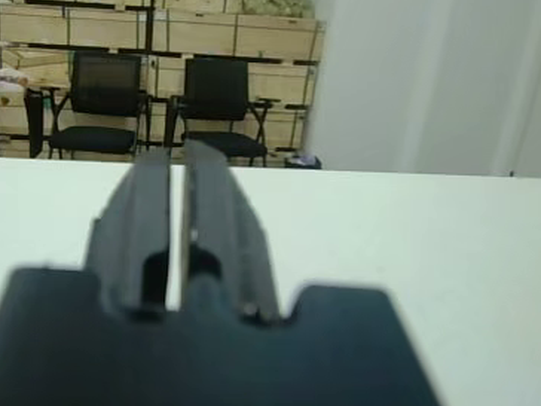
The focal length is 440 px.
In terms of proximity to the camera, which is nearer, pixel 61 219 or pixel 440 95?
pixel 61 219

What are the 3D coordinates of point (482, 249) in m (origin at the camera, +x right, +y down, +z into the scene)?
(0.209, 0.046, 0.498)

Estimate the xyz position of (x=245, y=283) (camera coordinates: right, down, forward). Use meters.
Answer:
(-0.004, 0.013, 0.071)

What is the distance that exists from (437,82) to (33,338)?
2921 millimetres

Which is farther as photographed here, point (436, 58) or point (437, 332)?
point (436, 58)

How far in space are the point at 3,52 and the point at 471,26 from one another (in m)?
2.793

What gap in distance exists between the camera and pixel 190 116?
263.7cm

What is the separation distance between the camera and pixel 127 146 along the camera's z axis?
232.1 cm

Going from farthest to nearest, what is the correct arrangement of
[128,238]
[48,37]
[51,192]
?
[48,37] → [51,192] → [128,238]

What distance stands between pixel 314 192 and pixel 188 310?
21.93 inches

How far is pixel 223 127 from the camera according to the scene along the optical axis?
9.012 feet

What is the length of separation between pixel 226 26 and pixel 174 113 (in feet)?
2.173

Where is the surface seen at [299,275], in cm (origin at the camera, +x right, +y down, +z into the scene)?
(2.3, 6.1, 38.1)

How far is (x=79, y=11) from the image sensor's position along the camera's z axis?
263.4 cm

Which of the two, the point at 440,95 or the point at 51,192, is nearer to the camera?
the point at 51,192

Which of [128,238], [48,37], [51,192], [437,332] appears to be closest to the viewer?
[128,238]

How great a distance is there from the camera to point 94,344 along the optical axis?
0.163 feet

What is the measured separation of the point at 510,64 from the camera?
2.719 m

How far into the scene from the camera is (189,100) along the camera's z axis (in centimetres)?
260.1

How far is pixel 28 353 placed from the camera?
4.7 centimetres

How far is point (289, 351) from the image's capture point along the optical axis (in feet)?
0.185

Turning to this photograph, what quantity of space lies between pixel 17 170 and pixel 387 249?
0.464m

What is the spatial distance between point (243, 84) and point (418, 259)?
2381mm
